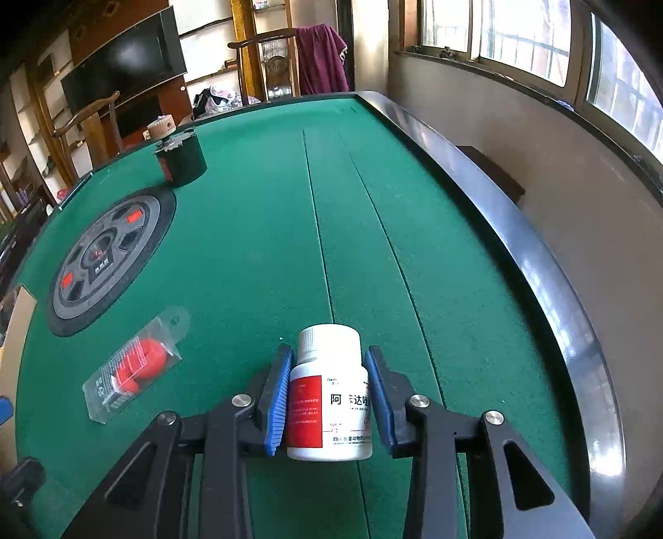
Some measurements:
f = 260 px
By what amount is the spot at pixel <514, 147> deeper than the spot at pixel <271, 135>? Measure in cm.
around 36.1 cm

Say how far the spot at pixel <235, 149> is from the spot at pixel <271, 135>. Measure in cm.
around 5.8 cm

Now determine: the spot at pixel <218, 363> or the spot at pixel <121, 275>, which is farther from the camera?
the spot at pixel <121, 275>

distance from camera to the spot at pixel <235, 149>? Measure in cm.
around 30.7 cm

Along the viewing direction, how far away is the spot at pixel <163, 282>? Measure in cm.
around 17.2 cm

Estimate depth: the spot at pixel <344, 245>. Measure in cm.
around 17.8 cm

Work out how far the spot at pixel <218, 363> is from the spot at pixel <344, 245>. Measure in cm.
around 11.3 cm

